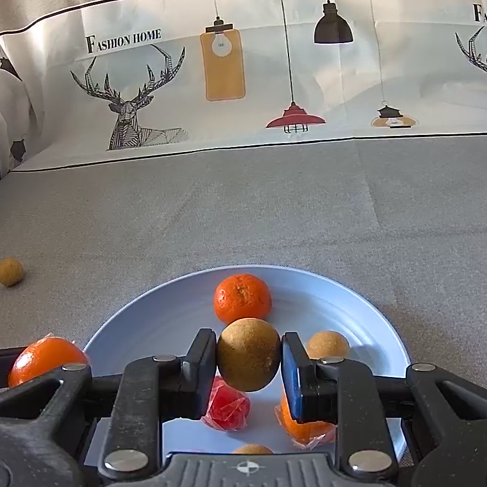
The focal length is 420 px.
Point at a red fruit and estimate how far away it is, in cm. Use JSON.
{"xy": [230, 405], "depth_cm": 20.5}
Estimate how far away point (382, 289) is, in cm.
29.8
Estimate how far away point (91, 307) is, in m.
0.322
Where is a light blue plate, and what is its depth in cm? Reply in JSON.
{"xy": [165, 318], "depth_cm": 28.3}
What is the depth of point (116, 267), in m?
0.362
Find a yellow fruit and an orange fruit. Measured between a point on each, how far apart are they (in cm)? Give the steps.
Yellow fruit: at (248, 345), depth ~ 13.0 cm
Orange fruit: at (242, 296), depth ~ 26.8 cm
Gap in the image plane ~ 0.4 cm
Depth gap = 26.8 - 13.0 = 13.8 cm
Straight-line distance = sqrt(gap in the image plane**2 + depth gap**2) = sqrt(0.4**2 + 13.8**2) = 13.8 cm
